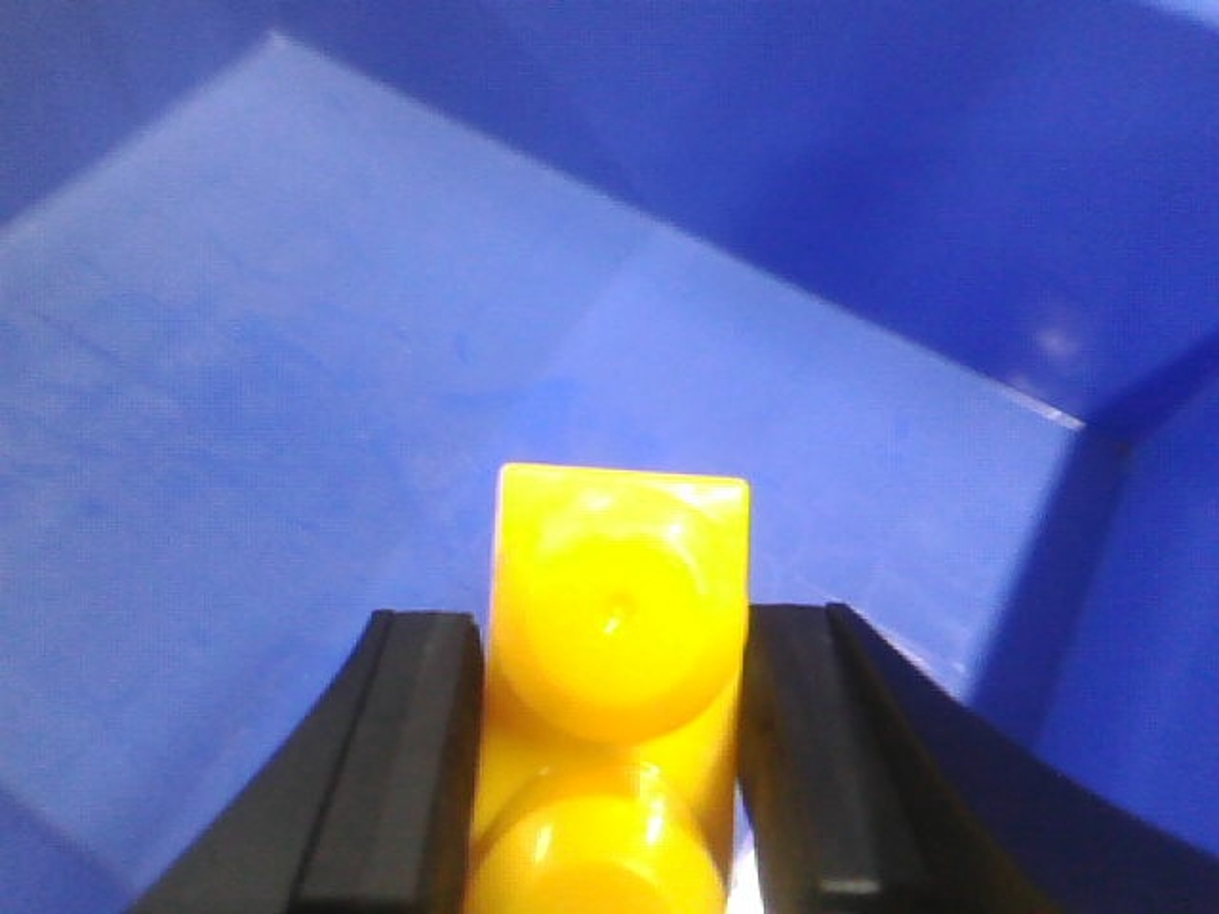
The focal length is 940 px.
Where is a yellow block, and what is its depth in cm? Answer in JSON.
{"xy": [619, 614], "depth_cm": 9.8}
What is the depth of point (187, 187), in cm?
41.2
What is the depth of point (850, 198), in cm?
34.7
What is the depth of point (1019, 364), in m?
0.359
